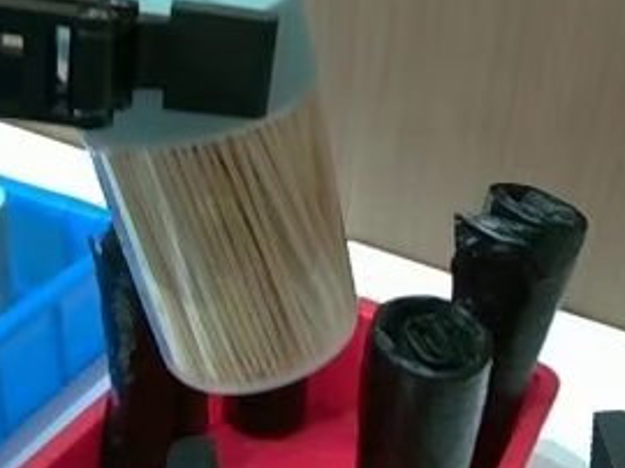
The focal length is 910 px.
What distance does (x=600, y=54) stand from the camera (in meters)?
0.527

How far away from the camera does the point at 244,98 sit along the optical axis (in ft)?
0.499

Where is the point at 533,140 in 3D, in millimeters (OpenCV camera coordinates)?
(142, -60, 573)

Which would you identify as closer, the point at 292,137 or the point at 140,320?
the point at 292,137

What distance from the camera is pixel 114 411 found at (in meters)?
0.381

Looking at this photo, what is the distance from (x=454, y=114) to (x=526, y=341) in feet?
0.767

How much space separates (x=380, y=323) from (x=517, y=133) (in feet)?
0.991

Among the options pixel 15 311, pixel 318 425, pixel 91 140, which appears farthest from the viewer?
pixel 318 425

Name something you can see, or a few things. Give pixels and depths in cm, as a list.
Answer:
- held jar (225, 225): 17.5 cm

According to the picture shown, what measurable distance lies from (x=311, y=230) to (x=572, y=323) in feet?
1.514

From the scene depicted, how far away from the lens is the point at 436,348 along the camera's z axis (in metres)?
0.303

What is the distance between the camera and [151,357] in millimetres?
362

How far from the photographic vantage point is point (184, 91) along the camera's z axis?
0.151 m

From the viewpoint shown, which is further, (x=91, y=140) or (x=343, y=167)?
(x=343, y=167)

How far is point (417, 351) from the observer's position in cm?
30.4

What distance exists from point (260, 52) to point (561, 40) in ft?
1.401

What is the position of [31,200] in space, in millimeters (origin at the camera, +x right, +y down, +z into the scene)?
(-165, -21, 552)

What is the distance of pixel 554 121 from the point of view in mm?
561
